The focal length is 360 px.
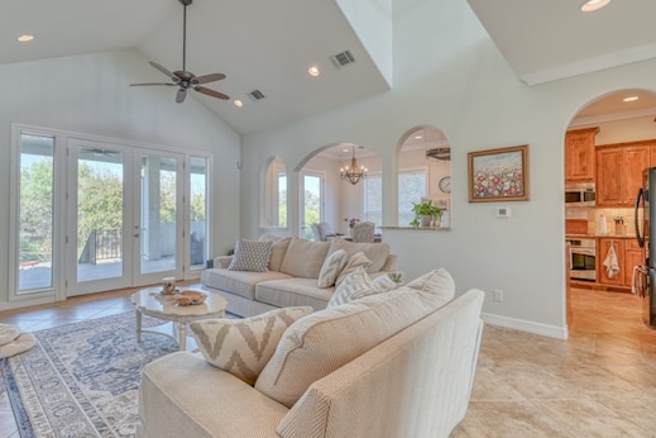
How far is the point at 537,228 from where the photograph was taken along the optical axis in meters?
3.89

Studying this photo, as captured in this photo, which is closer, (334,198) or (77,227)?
(77,227)

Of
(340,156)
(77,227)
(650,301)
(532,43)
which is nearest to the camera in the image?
(532,43)

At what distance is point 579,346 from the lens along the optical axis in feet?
11.7

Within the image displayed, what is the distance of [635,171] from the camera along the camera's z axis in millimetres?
5875

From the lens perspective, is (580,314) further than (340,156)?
No

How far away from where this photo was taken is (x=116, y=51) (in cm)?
549

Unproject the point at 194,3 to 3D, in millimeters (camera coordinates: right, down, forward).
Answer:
(-1748, -2799, 4540)

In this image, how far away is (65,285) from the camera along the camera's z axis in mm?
4983

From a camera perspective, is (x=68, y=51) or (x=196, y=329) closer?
(x=196, y=329)

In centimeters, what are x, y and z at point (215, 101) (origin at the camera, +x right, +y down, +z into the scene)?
(-208, -215, 649)

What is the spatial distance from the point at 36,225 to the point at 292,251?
358 centimetres

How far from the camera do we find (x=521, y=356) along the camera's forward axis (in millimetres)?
3301

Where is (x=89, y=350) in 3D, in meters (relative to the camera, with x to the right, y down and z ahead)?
(-2.16, 1.18, 3.16)

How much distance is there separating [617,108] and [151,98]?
24.0 feet

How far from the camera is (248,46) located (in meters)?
5.04

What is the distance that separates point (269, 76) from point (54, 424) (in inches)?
192

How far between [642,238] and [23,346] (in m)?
6.68

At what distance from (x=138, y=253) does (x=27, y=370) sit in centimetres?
324

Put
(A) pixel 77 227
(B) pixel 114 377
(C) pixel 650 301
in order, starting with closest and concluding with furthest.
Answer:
(B) pixel 114 377, (C) pixel 650 301, (A) pixel 77 227

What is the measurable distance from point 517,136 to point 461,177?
719 mm

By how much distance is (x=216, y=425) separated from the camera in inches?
42.3

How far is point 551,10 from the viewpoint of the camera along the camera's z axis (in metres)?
2.68
